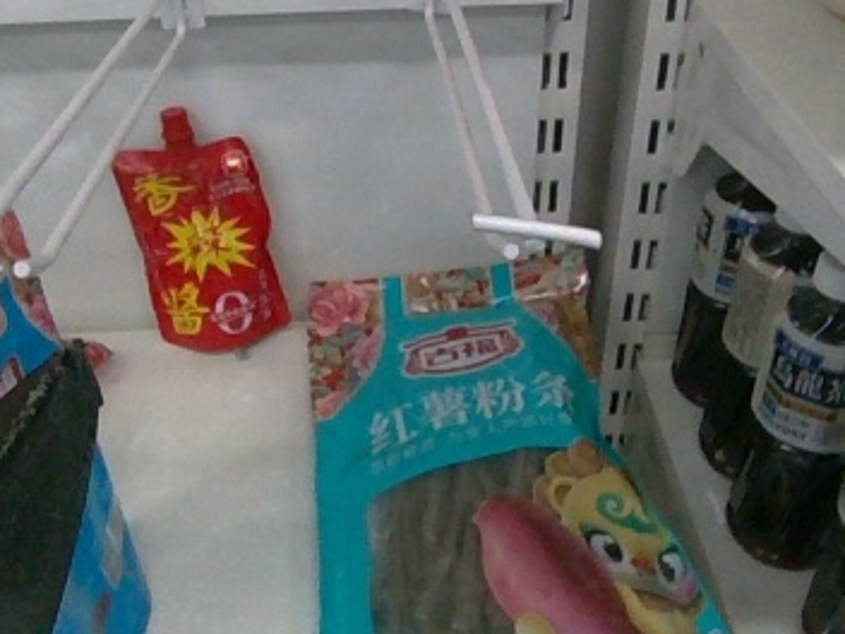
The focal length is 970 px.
**what in-plane offset gets the end effector aligned with the teal noodle bag at (500, 531) in the wrist cam view**
0.043 m to the right and 0.328 m down

**How far should the end effector advance along its axis to be level with the teal noodle bag at (500, 531)?**
Around 0.246 m

